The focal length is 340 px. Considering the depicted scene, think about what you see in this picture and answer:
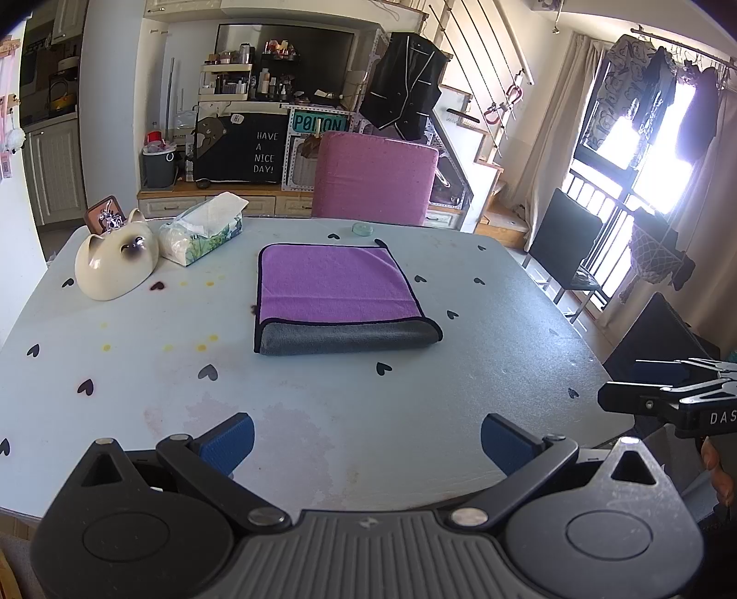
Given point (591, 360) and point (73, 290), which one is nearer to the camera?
point (73, 290)

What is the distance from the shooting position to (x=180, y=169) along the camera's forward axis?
198.4cm

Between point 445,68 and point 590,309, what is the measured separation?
212.7 cm

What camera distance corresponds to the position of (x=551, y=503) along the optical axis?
0.06 m

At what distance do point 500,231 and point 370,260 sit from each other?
244.5 cm

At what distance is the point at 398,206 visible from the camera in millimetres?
2139

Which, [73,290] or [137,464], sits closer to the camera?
[137,464]

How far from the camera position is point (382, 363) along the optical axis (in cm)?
52.5

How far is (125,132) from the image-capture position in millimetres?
1475

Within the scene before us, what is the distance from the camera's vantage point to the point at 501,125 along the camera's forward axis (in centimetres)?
205.3

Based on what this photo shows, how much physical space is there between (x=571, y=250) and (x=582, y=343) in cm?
124.0

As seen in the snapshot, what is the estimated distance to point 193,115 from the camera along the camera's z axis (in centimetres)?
191.9

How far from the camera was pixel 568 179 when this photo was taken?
2492mm

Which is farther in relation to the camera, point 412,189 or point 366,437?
point 412,189

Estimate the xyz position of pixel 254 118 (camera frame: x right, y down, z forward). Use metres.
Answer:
(-0.715, -1.374, 1.768)

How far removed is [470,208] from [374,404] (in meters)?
2.50

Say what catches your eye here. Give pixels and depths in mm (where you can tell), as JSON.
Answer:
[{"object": "towel", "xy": [339, 295], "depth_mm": 616}, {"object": "tissue pack", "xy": [203, 233], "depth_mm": 579}, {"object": "small round glass disc", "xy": [363, 228]}, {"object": "table", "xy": [507, 295], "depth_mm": 764}, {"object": "pink chair", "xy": [376, 178], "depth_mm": 1967}]

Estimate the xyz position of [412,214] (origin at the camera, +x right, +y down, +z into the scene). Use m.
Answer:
(0.308, -0.820, 2.210)
